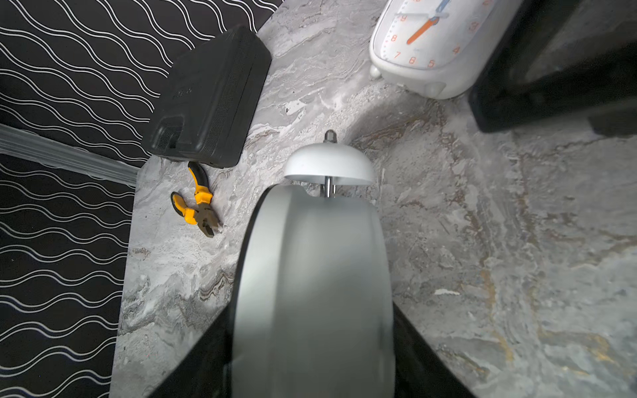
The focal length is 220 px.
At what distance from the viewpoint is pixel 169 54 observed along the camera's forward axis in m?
0.429

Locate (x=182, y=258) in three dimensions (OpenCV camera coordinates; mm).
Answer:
(-202, 100, 342)

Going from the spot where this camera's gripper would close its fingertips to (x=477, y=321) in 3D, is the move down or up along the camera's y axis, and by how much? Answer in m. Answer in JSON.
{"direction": "down", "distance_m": 0.027}

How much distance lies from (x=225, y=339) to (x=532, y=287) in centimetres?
16.6

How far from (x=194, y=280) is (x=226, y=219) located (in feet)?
0.302

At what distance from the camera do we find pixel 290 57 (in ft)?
1.094

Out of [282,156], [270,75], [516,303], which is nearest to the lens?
[516,303]

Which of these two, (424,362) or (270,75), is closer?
(424,362)

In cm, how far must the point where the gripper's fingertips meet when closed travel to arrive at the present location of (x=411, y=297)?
9.9

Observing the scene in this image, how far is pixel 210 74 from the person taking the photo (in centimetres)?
31.4

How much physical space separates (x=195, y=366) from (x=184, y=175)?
417mm

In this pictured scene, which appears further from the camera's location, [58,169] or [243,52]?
[58,169]

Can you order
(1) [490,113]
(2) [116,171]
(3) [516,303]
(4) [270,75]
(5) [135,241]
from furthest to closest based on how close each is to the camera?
(2) [116,171] → (5) [135,241] → (4) [270,75] → (1) [490,113] → (3) [516,303]

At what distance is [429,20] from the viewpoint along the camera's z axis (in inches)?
7.00

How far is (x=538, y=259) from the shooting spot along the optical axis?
0.430 ft

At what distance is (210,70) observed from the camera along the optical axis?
0.317 metres

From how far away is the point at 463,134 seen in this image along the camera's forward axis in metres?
0.173

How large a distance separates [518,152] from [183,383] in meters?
0.208

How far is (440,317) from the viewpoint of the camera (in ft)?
0.488

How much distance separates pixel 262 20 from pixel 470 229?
472mm

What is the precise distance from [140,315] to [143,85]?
41.1cm

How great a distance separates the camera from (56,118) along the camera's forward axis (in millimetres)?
465

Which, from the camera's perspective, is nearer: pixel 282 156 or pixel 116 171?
pixel 282 156

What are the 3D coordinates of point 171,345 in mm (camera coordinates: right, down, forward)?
(-189, 196, 296)

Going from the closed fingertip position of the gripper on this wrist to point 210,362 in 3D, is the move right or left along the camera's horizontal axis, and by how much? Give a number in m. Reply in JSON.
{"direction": "left", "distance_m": 0.030}

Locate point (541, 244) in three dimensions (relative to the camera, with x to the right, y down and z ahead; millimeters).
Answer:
(136, 31, 132)

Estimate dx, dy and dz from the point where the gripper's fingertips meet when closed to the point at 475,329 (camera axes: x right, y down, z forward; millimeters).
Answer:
(100, 31, 42)
